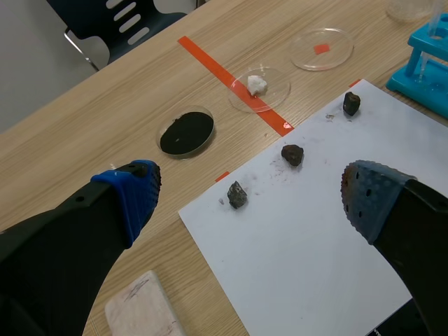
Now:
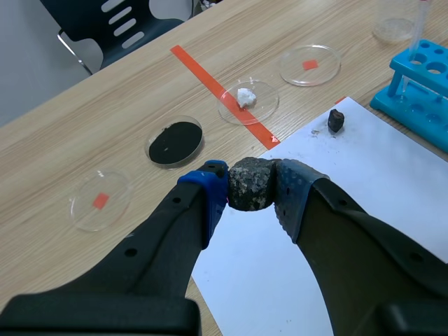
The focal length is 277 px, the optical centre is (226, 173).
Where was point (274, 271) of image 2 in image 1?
[293, 258]
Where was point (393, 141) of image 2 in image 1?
[413, 122]
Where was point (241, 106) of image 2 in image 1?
[252, 93]
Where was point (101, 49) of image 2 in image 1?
[107, 46]
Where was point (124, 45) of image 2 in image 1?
[129, 42]
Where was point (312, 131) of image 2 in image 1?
[327, 116]
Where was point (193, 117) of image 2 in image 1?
[204, 107]
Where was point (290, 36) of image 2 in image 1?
[300, 21]
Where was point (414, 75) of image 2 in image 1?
[434, 51]
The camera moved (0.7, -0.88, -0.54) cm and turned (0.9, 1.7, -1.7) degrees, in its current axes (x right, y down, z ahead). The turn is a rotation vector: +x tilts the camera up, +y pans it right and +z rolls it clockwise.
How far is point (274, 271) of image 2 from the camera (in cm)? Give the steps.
Same point in image 1: (293, 258)
Lens distortion: small
With the camera's turn undone = (293, 258) rotated by (-0.9, -1.7, 1.7) degrees = (282, 264)
Shift in x = 282 - 274 = 8 px, too small to triangulate
Depth by eye ≈ 28.0 cm
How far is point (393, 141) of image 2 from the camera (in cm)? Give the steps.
Same point in image 1: (413, 122)
Lens distortion: small
With the camera's turn undone = (413, 122) rotated by (-0.9, -1.7, 1.7) degrees = (402, 133)
Shift in x = 402 - 393 = 9 px, too small to triangulate
Depth by eye ≈ 32.5 cm
